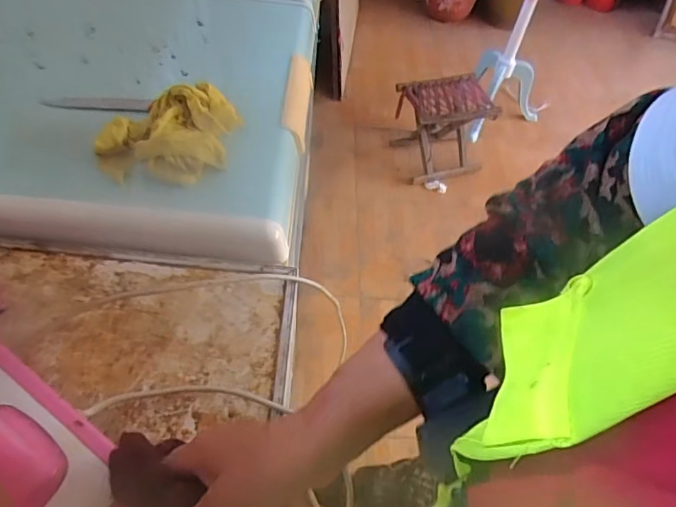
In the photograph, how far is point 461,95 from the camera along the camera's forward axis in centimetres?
195.0

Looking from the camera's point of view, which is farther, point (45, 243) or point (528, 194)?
point (45, 243)

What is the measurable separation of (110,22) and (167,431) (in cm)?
64.7

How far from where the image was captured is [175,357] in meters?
0.497

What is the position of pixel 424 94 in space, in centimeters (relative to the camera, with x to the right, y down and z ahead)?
(32.4, -59.0, 193.4)

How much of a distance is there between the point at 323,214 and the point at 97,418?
133.8cm

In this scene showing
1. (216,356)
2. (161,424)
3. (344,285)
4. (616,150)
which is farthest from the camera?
(344,285)

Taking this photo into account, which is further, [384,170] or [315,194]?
[384,170]

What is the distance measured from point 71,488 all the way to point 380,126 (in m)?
1.989

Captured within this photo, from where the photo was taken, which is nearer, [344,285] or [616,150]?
[616,150]

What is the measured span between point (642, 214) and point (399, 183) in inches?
69.06

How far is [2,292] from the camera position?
0.522m

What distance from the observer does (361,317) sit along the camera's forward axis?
1530 mm

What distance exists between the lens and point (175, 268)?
565mm

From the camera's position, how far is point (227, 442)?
0.308 meters

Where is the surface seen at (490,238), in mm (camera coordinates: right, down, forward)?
(93, -9, 317)

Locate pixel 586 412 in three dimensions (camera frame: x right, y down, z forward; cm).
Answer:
(9.0, 5.7, 18.8)

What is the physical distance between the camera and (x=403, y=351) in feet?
1.008

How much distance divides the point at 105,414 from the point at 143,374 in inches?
1.82

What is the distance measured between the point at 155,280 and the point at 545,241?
40.3cm

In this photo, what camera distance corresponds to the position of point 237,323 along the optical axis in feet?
1.737

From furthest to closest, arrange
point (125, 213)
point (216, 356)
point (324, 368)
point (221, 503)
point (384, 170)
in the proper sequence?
1. point (384, 170)
2. point (324, 368)
3. point (125, 213)
4. point (216, 356)
5. point (221, 503)

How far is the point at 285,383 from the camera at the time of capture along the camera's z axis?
1.617ft
